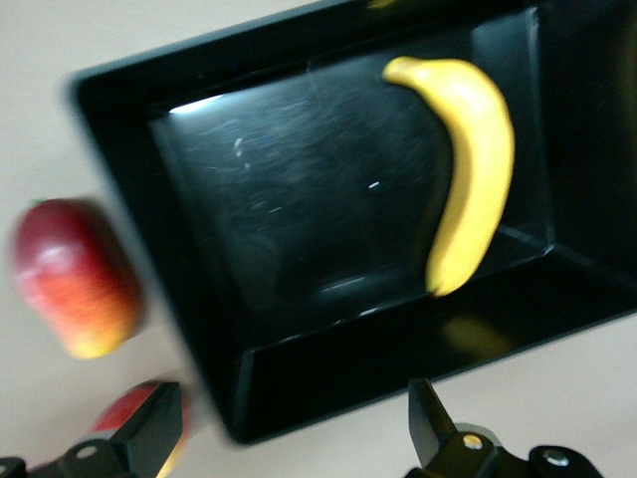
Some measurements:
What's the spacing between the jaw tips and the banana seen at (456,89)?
9.1 inches.
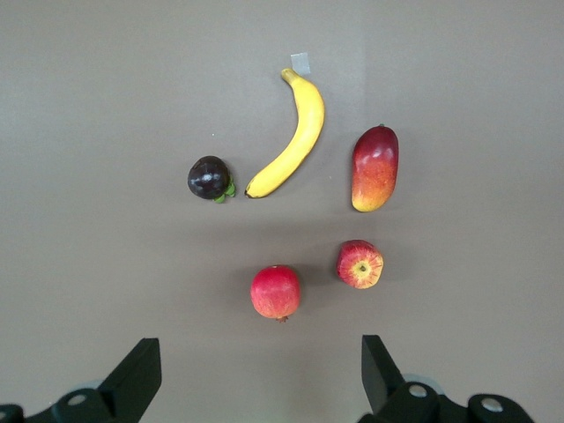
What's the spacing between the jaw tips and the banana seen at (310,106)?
14.7 inches.
